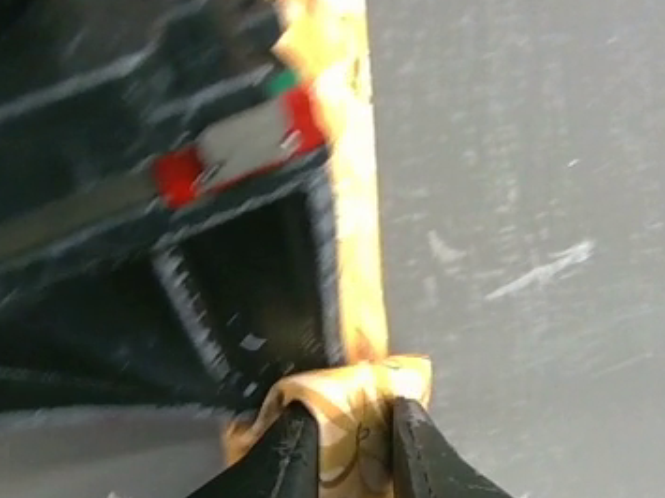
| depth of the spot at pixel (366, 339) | 0.16 metres |
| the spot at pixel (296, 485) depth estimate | 0.10 metres |
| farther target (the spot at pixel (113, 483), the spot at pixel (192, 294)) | the spot at pixel (113, 483) |
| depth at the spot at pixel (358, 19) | 0.16 metres |
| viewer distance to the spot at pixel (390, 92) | 0.17 metres |
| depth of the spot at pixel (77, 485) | 0.17 metres |
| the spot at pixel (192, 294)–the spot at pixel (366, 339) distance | 0.05 metres |
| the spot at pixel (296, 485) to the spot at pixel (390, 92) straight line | 0.10 metres |
